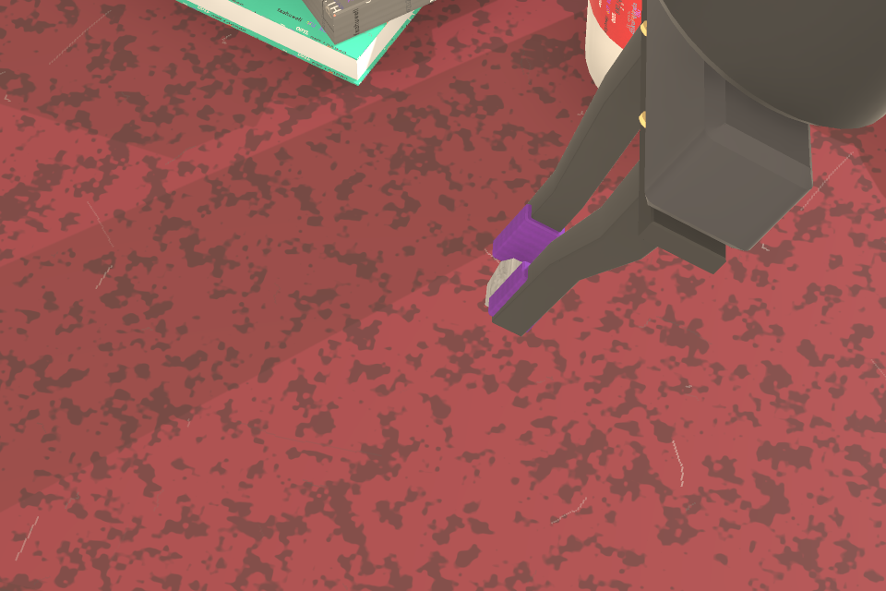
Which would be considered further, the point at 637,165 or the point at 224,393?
the point at 224,393

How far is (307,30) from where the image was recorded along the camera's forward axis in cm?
118.9

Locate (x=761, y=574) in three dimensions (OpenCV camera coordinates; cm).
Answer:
(12.5, 11.0, 105.1)

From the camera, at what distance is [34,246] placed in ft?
3.753

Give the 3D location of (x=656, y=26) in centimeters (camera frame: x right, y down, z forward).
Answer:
(5.2, -6.5, 64.6)

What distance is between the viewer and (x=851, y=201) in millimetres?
1157

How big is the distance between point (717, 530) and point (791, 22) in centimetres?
49.9

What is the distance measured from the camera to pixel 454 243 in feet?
3.754

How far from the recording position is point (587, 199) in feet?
2.265

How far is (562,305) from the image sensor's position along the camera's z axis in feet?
3.692

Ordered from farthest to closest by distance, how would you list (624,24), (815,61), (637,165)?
1. (624,24)
2. (637,165)
3. (815,61)

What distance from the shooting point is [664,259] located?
1.139 metres

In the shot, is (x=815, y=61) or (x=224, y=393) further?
(x=224, y=393)

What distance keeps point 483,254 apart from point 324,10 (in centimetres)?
13.2

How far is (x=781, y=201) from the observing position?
605mm

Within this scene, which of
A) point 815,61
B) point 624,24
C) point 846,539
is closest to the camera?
point 815,61

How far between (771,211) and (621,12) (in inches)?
21.24

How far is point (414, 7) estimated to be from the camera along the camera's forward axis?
119.4cm

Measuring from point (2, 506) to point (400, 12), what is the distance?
289mm

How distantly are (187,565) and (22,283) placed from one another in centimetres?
15.7

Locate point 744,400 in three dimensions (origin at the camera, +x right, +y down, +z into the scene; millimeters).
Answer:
(124, 43, 1098)

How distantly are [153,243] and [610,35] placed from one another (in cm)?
21.6
